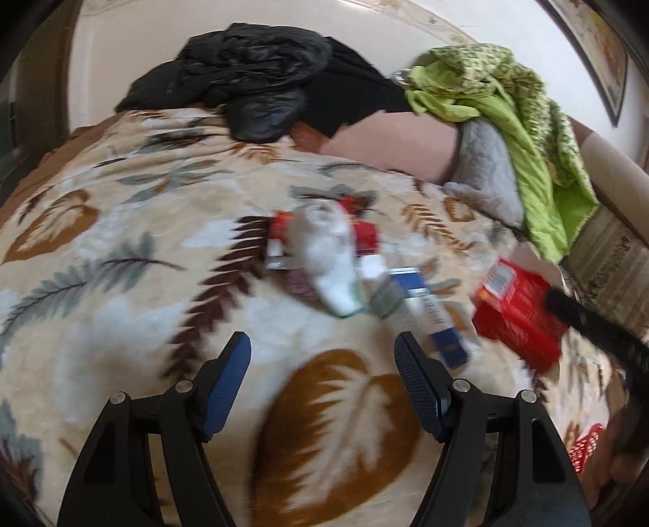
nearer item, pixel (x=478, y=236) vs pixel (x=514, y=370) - Pixel (x=514, y=370)
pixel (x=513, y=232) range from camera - 56 centimetres
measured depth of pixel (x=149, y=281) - 17 centimetres
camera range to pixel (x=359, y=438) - 14 centimetres
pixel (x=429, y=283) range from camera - 29 centimetres
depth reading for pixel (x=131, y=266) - 17 centimetres
